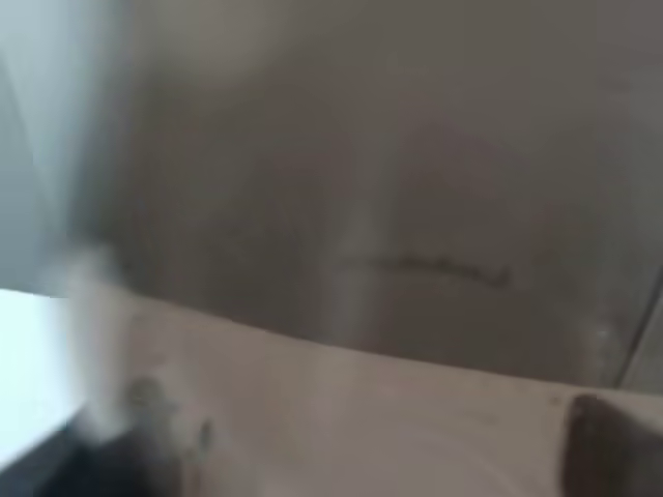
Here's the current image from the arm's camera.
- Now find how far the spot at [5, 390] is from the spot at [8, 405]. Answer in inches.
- I get 0.3 in.
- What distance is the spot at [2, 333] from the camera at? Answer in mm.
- The camera is 302 mm from the spot at [2, 333].
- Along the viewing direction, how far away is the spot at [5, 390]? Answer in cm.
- Close to 27.4 cm.
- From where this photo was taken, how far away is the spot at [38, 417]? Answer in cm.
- Roughly 26.6 cm.
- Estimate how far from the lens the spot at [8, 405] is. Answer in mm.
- Roughly 269 mm.
